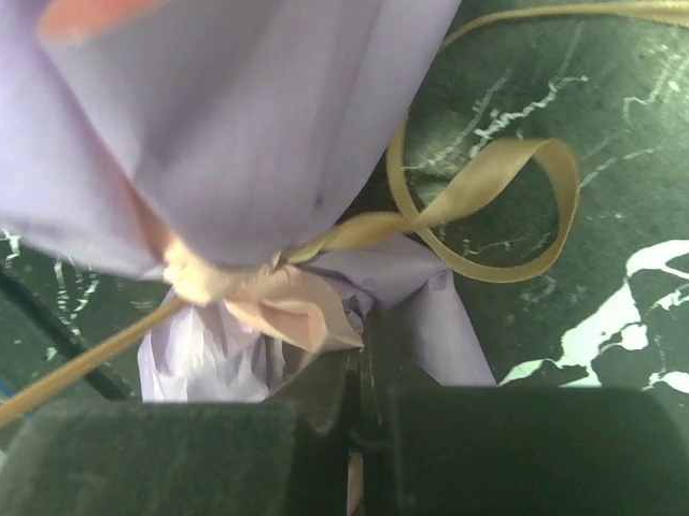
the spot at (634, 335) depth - 0.126 meters
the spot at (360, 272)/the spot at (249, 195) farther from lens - The spot at (360, 272)
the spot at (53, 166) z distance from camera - 0.072 meters
